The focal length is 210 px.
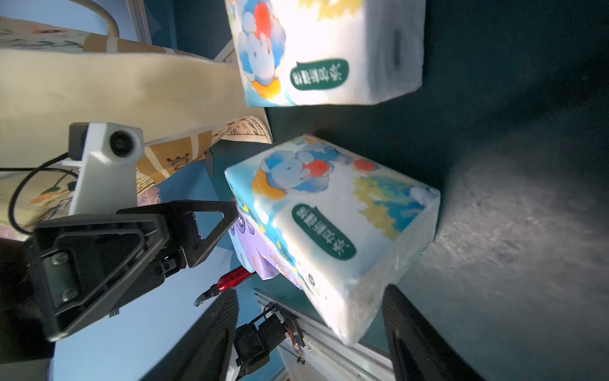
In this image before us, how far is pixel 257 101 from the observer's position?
0.591 feet

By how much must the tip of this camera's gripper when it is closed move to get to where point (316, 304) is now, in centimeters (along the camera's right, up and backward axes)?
(0.7, -1.4, -2.8)

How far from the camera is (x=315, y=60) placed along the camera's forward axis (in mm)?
113

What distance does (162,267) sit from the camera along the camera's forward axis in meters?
0.194

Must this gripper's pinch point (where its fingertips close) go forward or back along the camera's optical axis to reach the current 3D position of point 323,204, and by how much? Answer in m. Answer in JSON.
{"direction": "forward", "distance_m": 0.038}

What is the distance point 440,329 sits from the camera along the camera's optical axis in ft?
0.566

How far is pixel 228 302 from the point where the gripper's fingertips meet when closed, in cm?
3.3

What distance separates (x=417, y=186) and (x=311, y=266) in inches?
3.26

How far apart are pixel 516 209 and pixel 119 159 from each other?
0.929ft

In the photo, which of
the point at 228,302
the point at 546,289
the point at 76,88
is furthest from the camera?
the point at 76,88

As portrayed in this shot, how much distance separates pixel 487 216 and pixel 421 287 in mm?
81

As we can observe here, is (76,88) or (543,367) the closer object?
(543,367)

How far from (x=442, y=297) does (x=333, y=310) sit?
0.109 metres

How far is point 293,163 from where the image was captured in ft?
0.562

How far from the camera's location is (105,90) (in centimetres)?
20.7

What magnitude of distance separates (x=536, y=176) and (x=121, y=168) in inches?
11.41

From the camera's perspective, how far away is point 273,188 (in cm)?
15.1

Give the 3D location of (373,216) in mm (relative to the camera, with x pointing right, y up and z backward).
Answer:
(40, -17, -122)

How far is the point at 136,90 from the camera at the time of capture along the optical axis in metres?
0.220

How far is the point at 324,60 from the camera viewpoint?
109 mm

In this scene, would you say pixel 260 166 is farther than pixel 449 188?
Yes

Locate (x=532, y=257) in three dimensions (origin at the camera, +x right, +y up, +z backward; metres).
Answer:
(0.121, -0.036, -0.112)

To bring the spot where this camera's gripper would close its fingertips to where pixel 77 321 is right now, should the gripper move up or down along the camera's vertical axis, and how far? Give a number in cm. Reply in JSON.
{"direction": "down", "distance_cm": 2.3}

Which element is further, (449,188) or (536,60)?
(449,188)

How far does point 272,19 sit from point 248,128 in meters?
0.230

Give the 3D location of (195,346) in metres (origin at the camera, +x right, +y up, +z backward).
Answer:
(-0.033, -0.046, -0.065)

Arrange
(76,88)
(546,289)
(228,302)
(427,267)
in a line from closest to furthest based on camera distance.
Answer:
(228,302) < (546,289) < (427,267) < (76,88)
